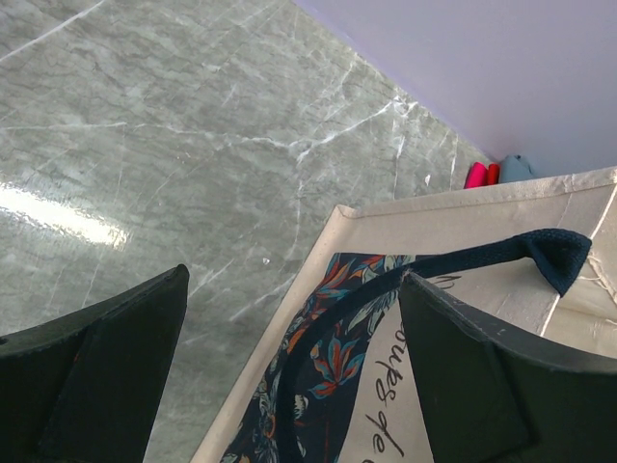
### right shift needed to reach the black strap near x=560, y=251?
yep

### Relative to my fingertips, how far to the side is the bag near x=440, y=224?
right by 0.104 meters

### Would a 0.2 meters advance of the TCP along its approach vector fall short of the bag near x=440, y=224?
nope

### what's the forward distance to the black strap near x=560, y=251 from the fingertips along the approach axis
0.025 meters

